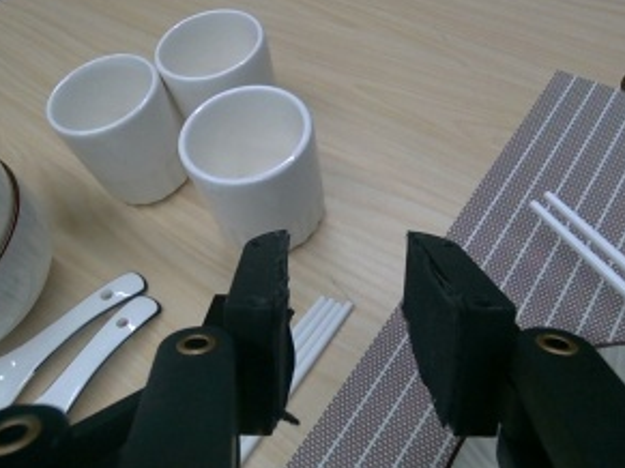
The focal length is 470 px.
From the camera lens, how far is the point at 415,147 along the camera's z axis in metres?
0.288

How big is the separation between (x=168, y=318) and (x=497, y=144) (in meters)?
0.214

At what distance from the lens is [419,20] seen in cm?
35.4

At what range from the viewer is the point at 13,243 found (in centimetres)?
20.9

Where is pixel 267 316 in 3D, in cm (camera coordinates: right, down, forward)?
(-0.7, 1.3, 7.5)

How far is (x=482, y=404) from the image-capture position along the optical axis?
78 mm

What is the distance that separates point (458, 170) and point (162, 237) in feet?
0.586

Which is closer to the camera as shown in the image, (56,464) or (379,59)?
(56,464)

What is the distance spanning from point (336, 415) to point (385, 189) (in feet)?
0.424

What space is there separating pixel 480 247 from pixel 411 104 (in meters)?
0.114

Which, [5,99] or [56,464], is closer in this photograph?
[56,464]

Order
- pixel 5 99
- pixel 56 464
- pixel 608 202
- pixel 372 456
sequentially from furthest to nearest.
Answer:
pixel 5 99
pixel 608 202
pixel 372 456
pixel 56 464

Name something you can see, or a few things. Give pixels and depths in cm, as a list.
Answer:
- loose chopsticks (318, 325): 23.1 cm

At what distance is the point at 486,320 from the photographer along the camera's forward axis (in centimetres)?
7.3

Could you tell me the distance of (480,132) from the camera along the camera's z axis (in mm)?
288

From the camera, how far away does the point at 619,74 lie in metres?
0.300

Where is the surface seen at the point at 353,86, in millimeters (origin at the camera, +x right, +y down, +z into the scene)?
(28, -102, 324)

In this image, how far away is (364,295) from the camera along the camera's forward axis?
23.9 cm
